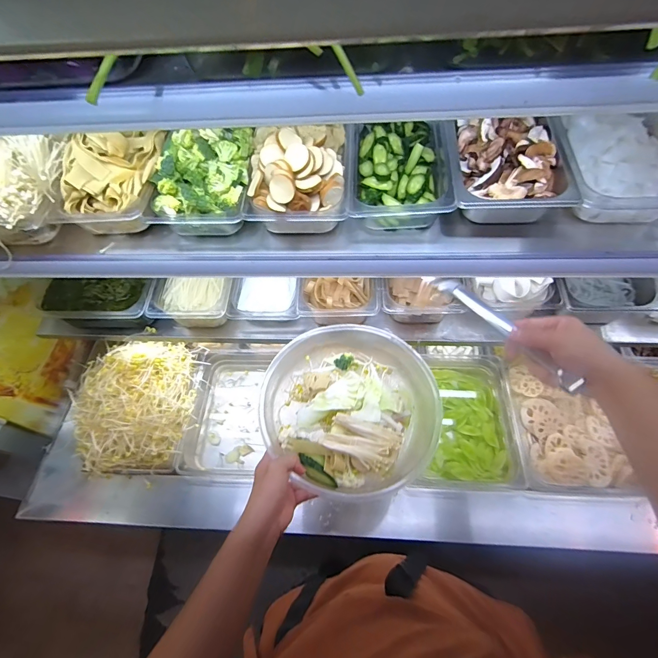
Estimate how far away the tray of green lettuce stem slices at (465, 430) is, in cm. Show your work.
Edge pixels: (469, 356), (469, 490)
Real size ≈ 33.1 cm
Size in pixels = 490 - 356 = 134 px
Focal length ≈ 360 px
Distance = focal length * real size / size in pixels = 360 * 33.1 / 134 = 88.9 cm
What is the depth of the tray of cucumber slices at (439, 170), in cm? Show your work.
Edge pixels: (347, 176), (452, 176)
Real size ≈ 18.2 cm
Size in pixels = 452 - 347 = 105 px
Distance = focal length * real size / size in pixels = 360 * 18.2 / 105 = 62.4 cm
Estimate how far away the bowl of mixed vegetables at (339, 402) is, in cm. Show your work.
Edge pixels: (258, 412), (442, 412)
Real size ≈ 32.8 cm
Size in pixels = 442 - 258 = 184 px
Distance = focal length * real size / size in pixels = 360 * 32.8 / 184 = 64.2 cm
